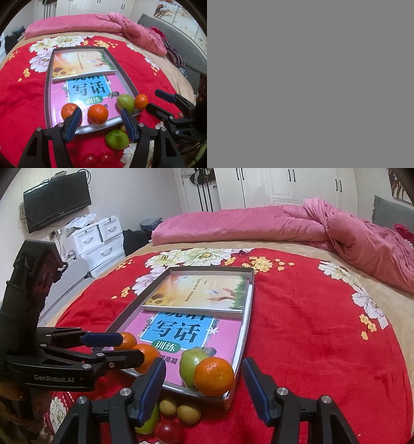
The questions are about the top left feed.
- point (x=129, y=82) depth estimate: 23 centimeters
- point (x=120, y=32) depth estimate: 63 centimeters
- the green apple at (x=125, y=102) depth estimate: 17 centimeters
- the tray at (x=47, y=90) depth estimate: 15 centimeters
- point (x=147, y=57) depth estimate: 42 centimeters
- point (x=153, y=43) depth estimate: 53 centimeters
